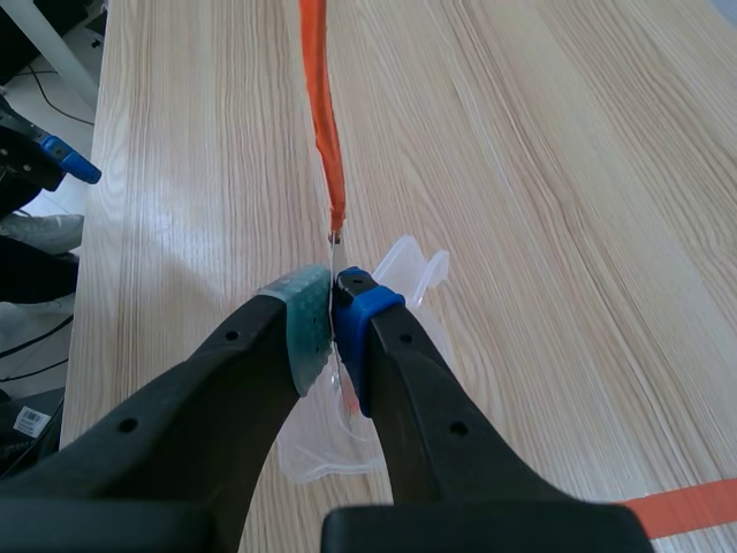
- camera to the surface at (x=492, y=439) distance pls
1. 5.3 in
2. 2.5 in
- 2
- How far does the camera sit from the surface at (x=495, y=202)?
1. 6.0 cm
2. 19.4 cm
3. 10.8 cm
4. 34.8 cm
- 4
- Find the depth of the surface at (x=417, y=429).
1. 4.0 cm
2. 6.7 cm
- 2
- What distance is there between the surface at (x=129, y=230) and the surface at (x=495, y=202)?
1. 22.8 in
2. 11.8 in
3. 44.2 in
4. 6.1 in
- 2
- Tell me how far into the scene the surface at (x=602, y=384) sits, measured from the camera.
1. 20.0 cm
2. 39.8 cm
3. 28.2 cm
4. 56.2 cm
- 3
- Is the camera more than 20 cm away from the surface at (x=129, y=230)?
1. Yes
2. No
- 1
